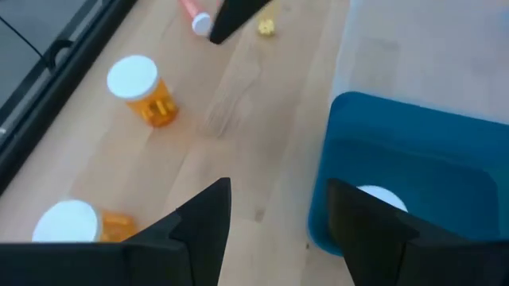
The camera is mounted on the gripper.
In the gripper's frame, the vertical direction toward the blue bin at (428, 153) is down.
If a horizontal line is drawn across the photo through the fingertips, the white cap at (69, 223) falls below it.
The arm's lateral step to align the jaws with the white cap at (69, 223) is 14.1 centimeters to the left.
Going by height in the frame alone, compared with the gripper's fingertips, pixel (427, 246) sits lower.
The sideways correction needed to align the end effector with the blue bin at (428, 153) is 15.8 centimeters to the right.
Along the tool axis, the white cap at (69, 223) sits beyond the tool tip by 5.1 centimeters.
